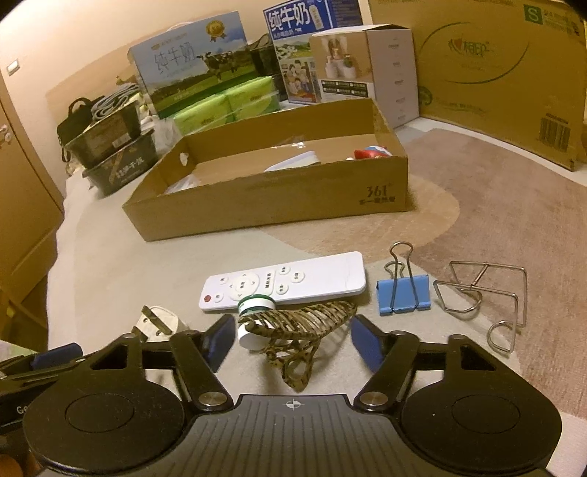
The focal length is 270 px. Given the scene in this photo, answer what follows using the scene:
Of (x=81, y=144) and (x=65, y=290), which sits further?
(x=81, y=144)

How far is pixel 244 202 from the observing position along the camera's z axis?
281 mm

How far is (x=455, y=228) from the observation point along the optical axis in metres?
0.241

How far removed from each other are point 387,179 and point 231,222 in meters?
0.174

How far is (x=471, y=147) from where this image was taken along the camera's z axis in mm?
338

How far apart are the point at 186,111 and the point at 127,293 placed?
410 millimetres

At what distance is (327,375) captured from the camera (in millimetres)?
176

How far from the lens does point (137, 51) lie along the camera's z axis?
395 mm

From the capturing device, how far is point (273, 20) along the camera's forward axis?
479 millimetres

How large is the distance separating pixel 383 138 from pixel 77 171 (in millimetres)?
1270

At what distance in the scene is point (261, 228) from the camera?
303 millimetres

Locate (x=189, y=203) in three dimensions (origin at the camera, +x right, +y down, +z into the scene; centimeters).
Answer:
(-11.6, -5.6, 28.6)

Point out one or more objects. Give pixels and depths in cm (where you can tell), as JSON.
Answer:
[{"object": "binder clip", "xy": [403, 290], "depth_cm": 19.3}, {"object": "wire rack", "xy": [493, 290]}, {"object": "remote", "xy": [283, 281], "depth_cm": 22.2}, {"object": "open box", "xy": [272, 205], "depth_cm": 28.1}]

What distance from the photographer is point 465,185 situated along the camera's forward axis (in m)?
0.281

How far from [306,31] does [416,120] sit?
0.302 meters

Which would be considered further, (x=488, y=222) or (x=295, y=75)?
(x=295, y=75)

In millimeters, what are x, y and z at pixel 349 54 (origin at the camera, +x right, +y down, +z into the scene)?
(88, -312, 339)

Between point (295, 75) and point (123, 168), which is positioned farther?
point (295, 75)
